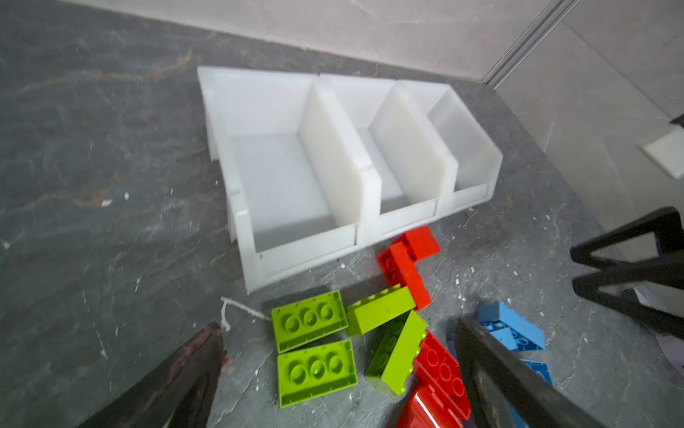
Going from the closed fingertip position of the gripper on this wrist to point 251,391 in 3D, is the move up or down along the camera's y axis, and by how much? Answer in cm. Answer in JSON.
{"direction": "down", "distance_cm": 8.4}

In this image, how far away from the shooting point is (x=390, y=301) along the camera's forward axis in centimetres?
22.5

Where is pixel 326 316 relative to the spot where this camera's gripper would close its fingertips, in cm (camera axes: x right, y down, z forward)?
(-1.4, 4.6, 12.4)

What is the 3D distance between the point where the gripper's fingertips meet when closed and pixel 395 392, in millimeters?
139

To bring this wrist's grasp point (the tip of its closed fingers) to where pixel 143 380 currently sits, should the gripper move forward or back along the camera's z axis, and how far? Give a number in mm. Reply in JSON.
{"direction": "back", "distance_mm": 25}

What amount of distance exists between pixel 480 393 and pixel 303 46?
531 mm

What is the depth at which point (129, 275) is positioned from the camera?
0.620ft

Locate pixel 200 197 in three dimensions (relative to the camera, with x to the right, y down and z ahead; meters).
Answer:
(-0.141, -0.004, 0.238)

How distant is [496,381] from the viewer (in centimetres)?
6.5

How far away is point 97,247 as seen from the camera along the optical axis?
190mm

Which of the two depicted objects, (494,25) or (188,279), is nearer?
(188,279)

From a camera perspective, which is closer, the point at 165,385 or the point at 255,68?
the point at 165,385

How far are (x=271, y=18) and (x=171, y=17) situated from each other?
0.494 ft

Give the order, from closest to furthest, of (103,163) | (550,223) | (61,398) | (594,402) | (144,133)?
1. (61,398)
2. (103,163)
3. (144,133)
4. (594,402)
5. (550,223)

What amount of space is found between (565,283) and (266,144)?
0.503 meters

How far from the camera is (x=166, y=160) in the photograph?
244 mm

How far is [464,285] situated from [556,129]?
0.588 m

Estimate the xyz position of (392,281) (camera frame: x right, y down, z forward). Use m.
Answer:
(0.056, 0.083, 0.268)

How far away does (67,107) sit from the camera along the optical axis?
9.16 inches

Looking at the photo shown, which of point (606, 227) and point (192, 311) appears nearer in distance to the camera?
point (192, 311)

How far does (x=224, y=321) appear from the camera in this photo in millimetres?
197

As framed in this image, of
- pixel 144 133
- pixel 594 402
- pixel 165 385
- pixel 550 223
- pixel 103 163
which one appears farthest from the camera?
pixel 550 223

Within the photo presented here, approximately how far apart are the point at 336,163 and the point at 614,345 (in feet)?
1.621

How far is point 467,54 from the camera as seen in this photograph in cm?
63.1

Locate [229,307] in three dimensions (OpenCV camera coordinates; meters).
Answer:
(-0.096, 0.083, 0.203)

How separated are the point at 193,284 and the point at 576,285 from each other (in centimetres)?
32.1

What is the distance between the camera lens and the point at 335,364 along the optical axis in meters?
0.203
